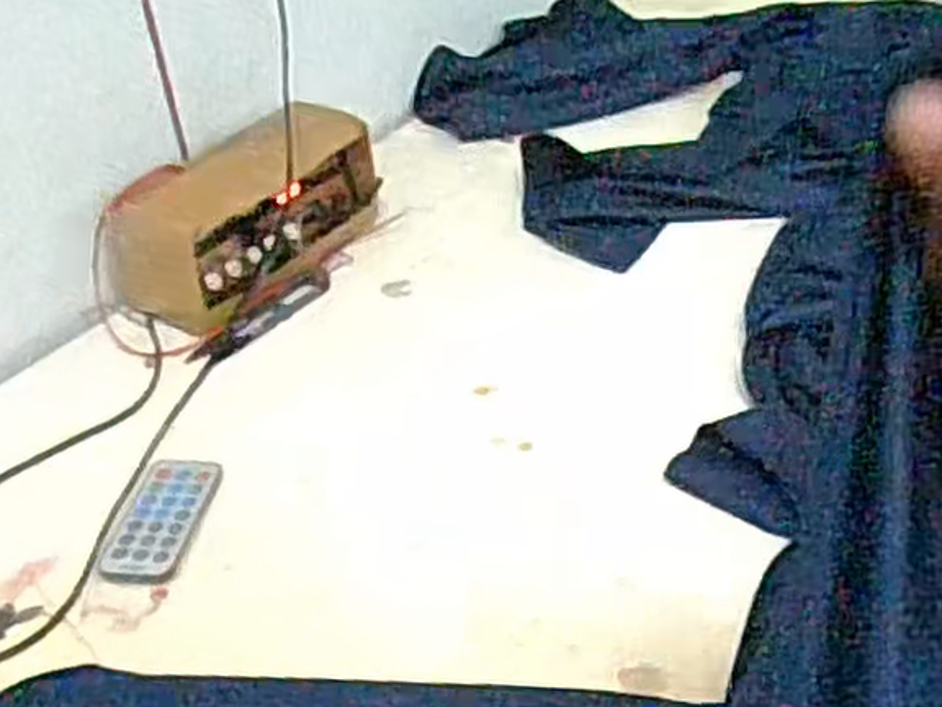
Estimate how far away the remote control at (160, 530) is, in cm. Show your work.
Edges: (190, 460), (128, 584)
Physical size across the line of sight ≈ 7.2 cm
Apparent size = √((190 - 128)² + (584 - 460)²) = 139 px
Focal length ≈ 1140 px
Distance from the camera = focal length × physical size / apparent size = 1140 × 7.2 / 139 = 59.1 cm
